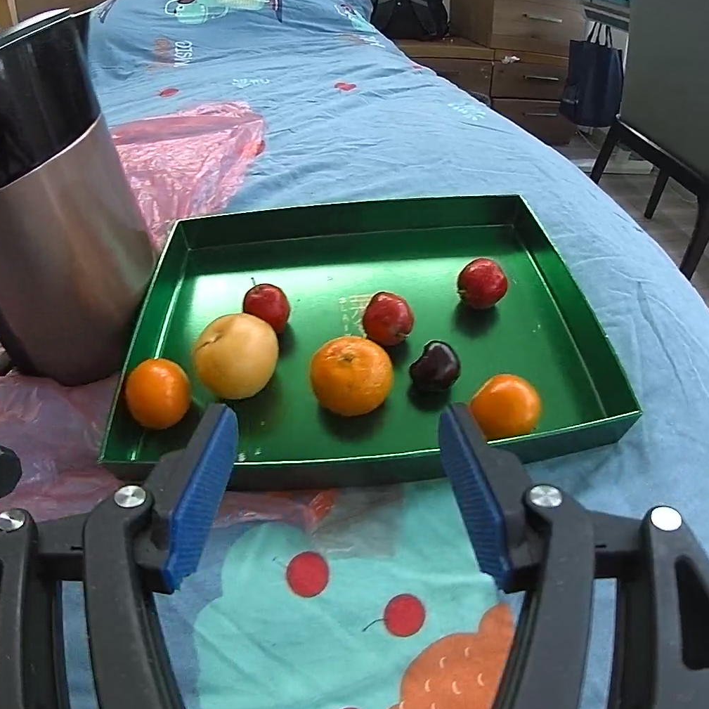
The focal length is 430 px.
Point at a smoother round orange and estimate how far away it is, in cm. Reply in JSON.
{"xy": [351, 372], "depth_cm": 22.3}
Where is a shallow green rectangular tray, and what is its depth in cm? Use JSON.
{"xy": [332, 257], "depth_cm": 34.3}
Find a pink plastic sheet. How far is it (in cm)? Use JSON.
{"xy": [183, 162], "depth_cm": 47.5}
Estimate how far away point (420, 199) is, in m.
0.346
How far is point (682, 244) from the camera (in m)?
1.155
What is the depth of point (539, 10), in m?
1.278
